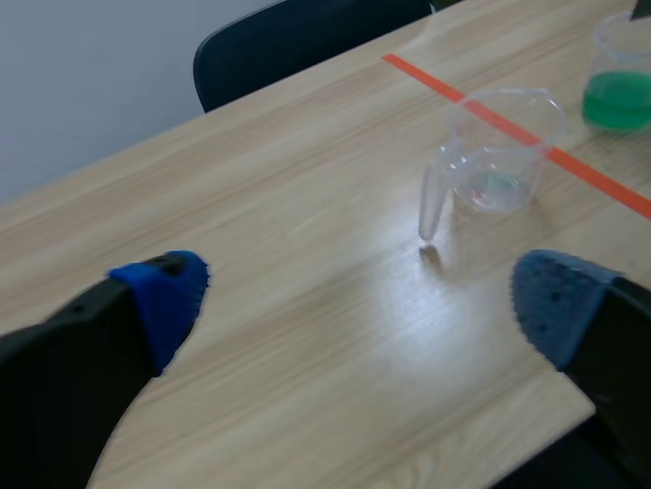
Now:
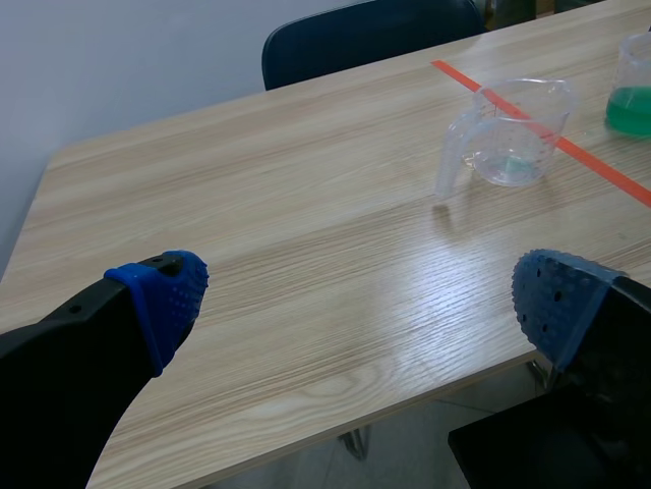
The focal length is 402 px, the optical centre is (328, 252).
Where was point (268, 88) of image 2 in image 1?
[206, 110]
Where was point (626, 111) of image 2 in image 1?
[603, 103]
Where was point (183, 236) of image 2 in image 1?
hidden
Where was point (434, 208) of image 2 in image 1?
[421, 251]
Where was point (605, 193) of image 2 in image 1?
[602, 207]
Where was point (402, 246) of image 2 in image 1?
[395, 307]
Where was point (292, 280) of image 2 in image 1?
[278, 372]
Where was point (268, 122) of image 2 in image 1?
[213, 156]
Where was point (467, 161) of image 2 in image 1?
[448, 188]
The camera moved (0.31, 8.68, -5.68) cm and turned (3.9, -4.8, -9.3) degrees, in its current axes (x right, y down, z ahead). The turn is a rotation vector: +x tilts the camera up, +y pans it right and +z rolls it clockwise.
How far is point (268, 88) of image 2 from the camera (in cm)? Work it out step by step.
In image 1: (206, 110)
Lens distortion: small
Corrected for the turn = (206, 110) rotated by (-3.9, 4.8, 9.3) degrees = (265, 128)
Shift in y = 128 − 88 = 40 px
Pixels from centre = 128 − 252 = -124 px
Depth = (focal length × move down − pixels from centre × move ahead) ÷ shift = (402 × 8.68 − (-124) × (-5.68)) ÷ 40 = (3489.36 − 704.32) ÷ 40 = 2785.04 ÷ 40 = 69.6 cm
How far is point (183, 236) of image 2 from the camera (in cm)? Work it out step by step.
In image 1: hidden, so can't triangulate
Estimated depth ≈ 44.5 cm
